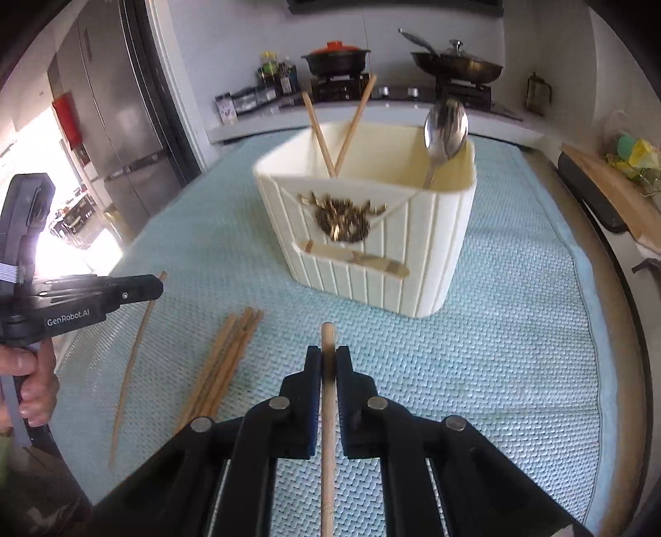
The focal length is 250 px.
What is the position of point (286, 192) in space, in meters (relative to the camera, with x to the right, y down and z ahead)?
(-0.028, -0.065, 0.166)

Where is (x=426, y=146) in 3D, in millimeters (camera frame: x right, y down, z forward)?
(91, -127, 194)

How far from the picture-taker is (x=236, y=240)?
1.085 ft

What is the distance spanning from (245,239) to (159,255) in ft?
0.547

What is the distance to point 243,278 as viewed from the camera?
0.282 metres

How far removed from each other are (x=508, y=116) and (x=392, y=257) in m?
0.710

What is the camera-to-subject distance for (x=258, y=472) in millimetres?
49

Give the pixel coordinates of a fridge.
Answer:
(120,136)

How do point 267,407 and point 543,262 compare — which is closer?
point 267,407

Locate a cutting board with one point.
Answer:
[611, 193]

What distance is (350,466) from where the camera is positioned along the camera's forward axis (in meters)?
0.147

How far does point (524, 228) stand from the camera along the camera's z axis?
26.4cm

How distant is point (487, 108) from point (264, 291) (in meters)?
0.809

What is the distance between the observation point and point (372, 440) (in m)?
0.066

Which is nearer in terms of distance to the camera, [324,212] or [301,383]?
[301,383]

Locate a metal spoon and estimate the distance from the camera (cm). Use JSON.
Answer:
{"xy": [445, 132], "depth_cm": 17.0}

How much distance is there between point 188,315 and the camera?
10.25 inches

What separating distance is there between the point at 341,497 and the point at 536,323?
0.759 feet

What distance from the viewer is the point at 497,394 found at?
0.157 m
